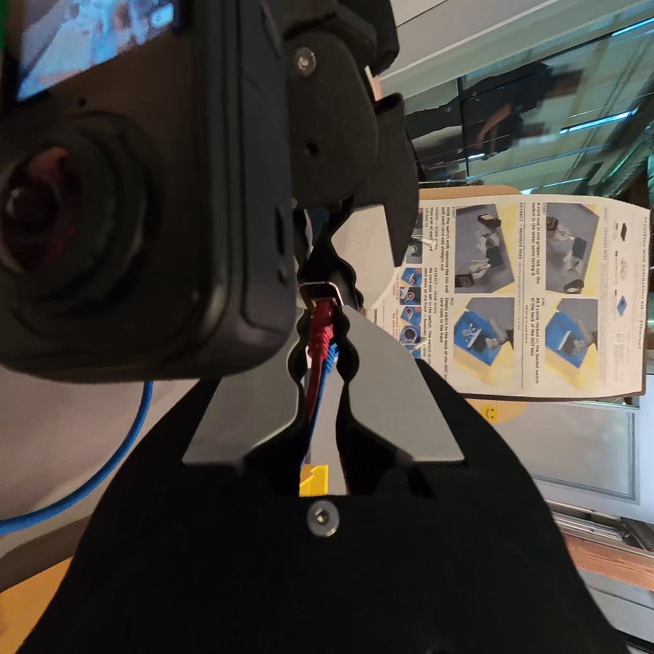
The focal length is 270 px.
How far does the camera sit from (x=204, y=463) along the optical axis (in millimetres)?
63

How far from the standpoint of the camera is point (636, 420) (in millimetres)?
2846

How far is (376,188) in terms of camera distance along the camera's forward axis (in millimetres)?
105

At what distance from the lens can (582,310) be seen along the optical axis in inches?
15.19

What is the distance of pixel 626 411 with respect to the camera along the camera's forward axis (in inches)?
114.56

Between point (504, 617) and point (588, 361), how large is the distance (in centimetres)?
48.7

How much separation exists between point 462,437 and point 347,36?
0.345ft

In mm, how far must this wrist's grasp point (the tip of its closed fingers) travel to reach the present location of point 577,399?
440

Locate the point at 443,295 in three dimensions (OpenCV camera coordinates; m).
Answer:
(0.171, -0.046, 0.402)

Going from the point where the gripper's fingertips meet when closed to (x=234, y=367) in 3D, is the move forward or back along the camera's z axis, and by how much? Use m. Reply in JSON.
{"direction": "back", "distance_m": 0.103}

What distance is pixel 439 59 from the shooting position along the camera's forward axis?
8.817ft

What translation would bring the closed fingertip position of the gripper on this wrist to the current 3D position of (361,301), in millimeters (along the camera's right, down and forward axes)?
(23, -9, 24)

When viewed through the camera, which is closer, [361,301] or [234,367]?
[234,367]

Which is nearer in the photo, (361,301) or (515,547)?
(515,547)

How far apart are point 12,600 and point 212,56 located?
0.319 m

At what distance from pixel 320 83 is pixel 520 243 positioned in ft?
1.372

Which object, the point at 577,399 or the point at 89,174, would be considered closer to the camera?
the point at 89,174

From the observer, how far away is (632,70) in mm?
3133

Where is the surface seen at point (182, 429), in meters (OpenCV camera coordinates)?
(-0.037, 0.026, 0.071)

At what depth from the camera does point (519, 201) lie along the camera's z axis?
15.20 inches

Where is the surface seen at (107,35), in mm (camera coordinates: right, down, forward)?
(-30, -40, 38)

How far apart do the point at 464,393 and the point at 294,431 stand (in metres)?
0.393

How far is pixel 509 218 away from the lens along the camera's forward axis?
38.7 centimetres

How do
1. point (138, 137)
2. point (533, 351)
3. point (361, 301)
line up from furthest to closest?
point (533, 351), point (361, 301), point (138, 137)

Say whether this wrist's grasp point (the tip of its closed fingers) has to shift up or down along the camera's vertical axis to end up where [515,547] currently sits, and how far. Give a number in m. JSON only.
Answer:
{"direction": "down", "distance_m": 0.047}

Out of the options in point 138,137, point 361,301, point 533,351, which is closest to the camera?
point 138,137

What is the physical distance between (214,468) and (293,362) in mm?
42
